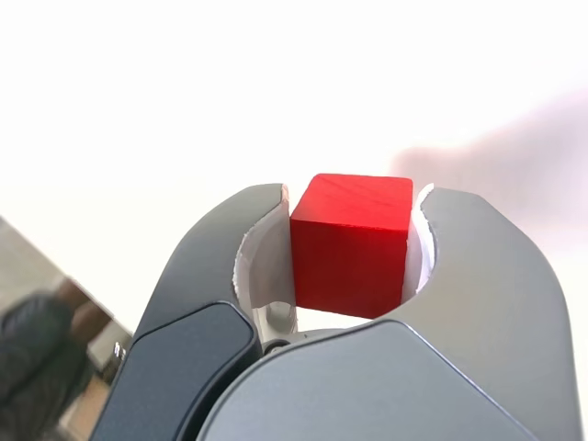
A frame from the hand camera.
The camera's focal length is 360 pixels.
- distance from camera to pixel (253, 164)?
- 26.1 centimetres
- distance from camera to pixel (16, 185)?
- 39.4 centimetres
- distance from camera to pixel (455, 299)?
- 6.6 centimetres
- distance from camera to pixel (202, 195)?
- 29.4 centimetres
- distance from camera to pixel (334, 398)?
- 5.3 centimetres
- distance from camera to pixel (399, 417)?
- 5.0 centimetres
